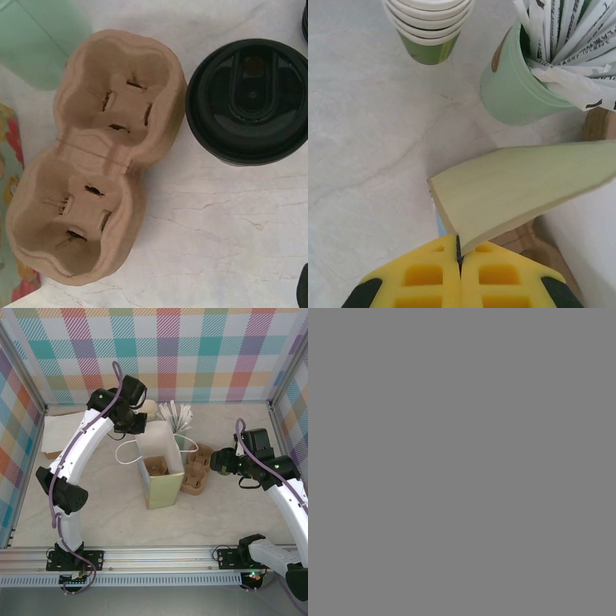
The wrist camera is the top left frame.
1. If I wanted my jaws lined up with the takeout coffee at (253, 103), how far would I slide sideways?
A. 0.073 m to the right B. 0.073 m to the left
A
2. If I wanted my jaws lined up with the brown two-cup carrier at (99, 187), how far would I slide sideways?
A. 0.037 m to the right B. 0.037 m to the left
B
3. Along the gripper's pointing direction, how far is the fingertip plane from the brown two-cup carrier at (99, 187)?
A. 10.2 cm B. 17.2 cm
B
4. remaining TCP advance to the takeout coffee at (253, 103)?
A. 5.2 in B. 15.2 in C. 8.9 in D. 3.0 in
A
